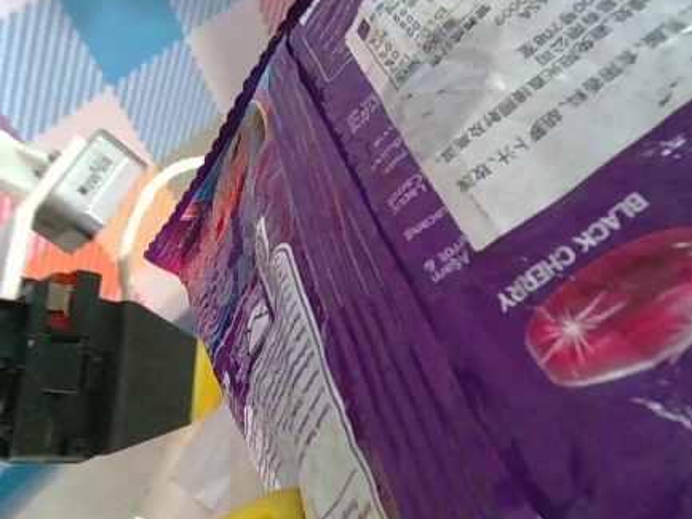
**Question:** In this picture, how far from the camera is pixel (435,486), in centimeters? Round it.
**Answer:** Approximately 6 cm.

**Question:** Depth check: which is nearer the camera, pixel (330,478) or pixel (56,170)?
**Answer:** Pixel (330,478).

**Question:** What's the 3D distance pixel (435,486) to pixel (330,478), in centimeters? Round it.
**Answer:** Approximately 2 cm.

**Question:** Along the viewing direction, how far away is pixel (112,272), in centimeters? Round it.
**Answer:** Approximately 63 cm.

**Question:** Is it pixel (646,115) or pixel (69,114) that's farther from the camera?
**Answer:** Pixel (69,114).

